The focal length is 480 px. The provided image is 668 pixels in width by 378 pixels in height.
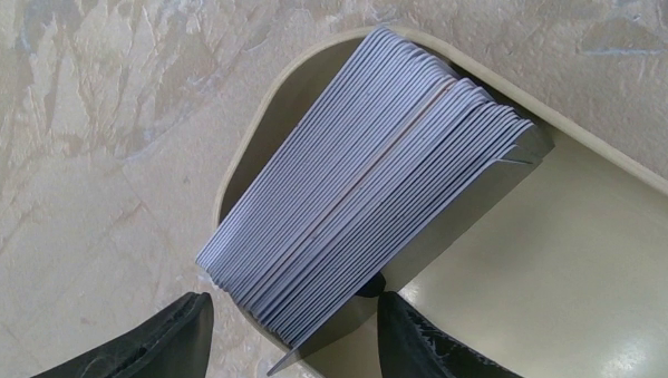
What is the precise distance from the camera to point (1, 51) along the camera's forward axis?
23.5 centimetres

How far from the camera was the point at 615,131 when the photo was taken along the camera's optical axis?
14.8 centimetres

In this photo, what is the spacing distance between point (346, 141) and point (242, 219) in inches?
1.37

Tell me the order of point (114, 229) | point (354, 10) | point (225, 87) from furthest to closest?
point (114, 229)
point (225, 87)
point (354, 10)

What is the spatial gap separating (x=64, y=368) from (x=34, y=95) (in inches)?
7.68

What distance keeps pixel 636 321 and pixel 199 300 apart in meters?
0.135

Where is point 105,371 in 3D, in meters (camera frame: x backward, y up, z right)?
(-0.079, -0.032, -0.040)

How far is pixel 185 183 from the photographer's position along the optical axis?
0.207 m

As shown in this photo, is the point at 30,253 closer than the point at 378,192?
No

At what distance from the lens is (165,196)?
0.212m

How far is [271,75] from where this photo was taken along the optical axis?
0.186 metres

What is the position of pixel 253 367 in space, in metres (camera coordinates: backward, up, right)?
(-0.209, -0.080, -0.036)

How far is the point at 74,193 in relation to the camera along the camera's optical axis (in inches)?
9.14

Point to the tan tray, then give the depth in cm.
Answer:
(598,286), 15.3 cm

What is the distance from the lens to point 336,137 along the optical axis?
0.115 metres

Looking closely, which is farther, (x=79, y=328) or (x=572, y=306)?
(x=79, y=328)

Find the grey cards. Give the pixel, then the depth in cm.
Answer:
(361, 175), 11.3 cm

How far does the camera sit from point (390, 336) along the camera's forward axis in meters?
0.120
